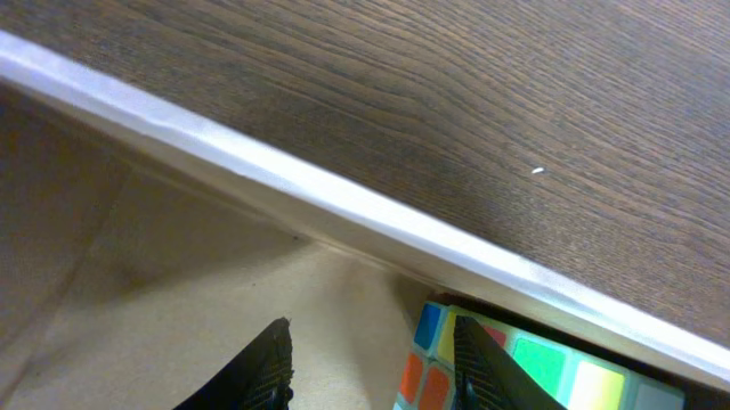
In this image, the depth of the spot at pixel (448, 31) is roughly 0.17 m.
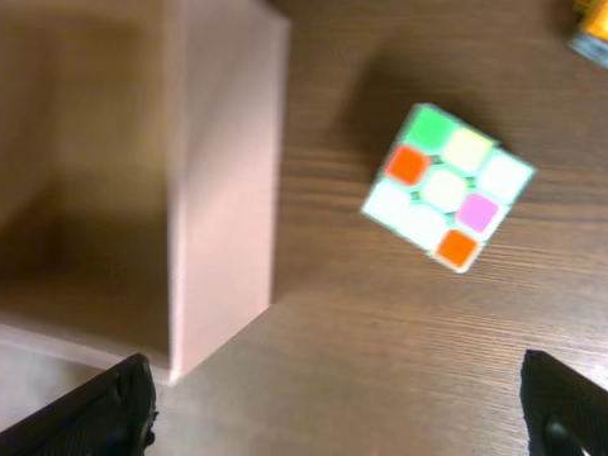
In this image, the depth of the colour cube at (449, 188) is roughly 0.18 m.
